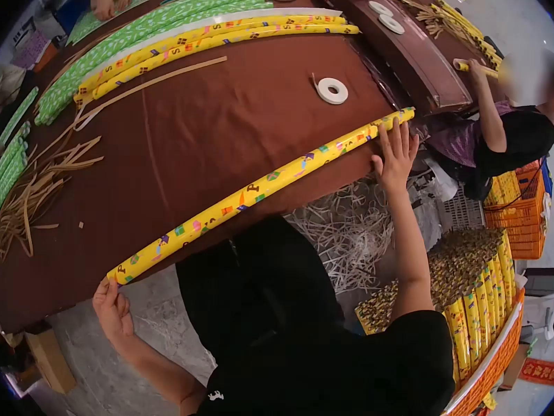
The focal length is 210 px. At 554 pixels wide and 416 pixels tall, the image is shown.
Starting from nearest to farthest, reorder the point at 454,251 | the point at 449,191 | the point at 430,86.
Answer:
the point at 430,86 < the point at 454,251 < the point at 449,191

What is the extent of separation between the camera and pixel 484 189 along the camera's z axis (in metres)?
0.62

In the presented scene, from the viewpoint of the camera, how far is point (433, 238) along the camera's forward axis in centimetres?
122.6

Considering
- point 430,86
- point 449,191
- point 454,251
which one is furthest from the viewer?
point 449,191

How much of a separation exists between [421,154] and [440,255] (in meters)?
0.46

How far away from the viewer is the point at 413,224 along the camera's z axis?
0.36 meters

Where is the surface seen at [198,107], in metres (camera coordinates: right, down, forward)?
(-0.148, -0.185, 0.346)

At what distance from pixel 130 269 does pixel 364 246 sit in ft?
3.67

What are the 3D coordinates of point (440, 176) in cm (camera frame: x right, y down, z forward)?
(69.6, -13.6, 70.4)

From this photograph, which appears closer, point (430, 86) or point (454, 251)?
point (430, 86)

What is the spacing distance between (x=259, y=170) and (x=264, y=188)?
0.05 metres

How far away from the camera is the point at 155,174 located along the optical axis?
12.62 inches

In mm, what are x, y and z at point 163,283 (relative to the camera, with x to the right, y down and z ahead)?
(-619, 409, 989)

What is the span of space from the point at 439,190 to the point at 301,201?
746 millimetres

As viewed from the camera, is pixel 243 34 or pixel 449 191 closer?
pixel 243 34

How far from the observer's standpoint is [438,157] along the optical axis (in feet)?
2.32

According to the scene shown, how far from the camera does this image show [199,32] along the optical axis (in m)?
0.32

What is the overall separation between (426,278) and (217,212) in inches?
15.25

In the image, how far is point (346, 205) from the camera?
117.5 centimetres

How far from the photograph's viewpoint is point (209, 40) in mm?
343

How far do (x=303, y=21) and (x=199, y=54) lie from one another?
0.878 feet

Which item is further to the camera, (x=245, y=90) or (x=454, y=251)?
(x=454, y=251)

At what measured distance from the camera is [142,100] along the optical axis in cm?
33.5
